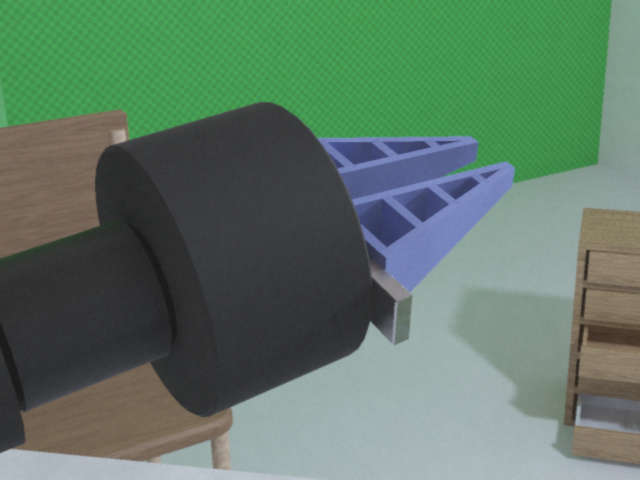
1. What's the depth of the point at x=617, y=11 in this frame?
The estimated depth of the point at x=617, y=11 from the camera is 3.7 metres.
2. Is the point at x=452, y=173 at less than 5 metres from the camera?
Yes.
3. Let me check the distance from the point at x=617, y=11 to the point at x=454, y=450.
The point at x=454, y=450 lies at a distance from the point at x=617, y=11 of about 2.2 metres.
